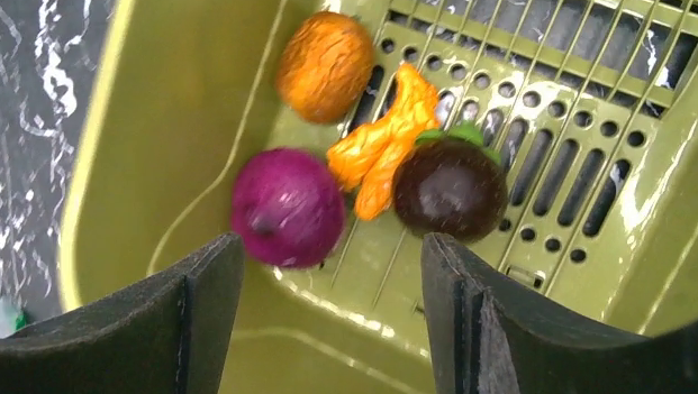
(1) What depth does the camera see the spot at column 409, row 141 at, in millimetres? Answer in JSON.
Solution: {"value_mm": 300}
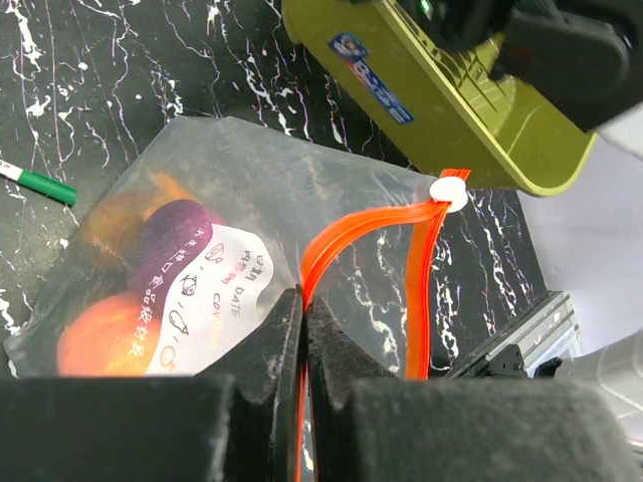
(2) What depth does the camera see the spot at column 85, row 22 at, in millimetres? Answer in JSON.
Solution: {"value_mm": 368}
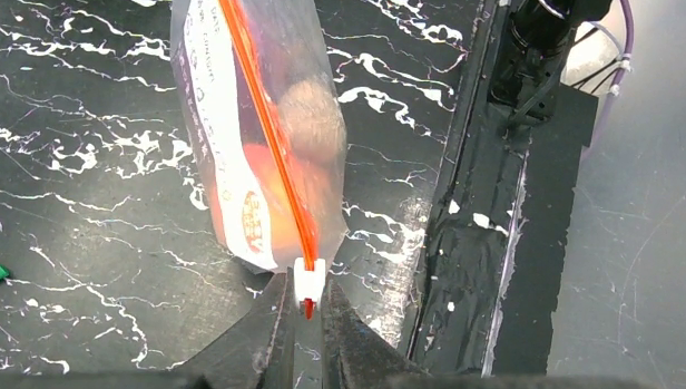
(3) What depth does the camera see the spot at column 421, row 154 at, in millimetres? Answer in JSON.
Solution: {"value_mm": 480}
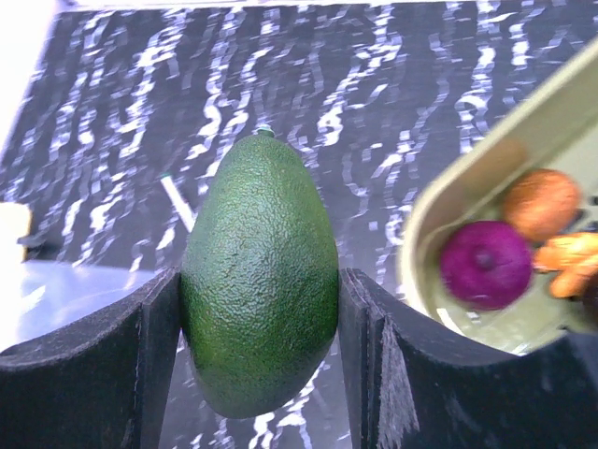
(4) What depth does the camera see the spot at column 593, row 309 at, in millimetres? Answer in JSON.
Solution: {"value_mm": 313}
